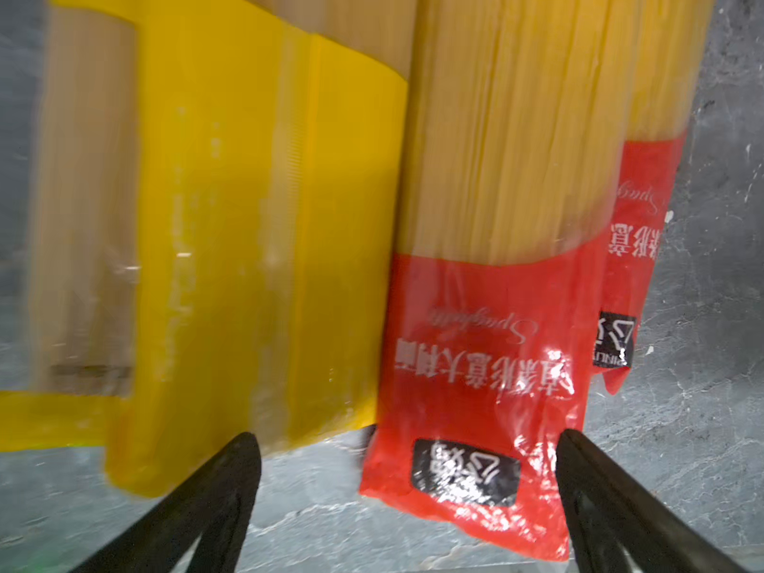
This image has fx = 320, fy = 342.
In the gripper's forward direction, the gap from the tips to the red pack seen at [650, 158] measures 2.8 inches.
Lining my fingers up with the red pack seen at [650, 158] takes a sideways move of 3.8 inches right.
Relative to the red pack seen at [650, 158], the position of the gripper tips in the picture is lower.
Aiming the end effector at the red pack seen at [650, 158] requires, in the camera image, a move up.
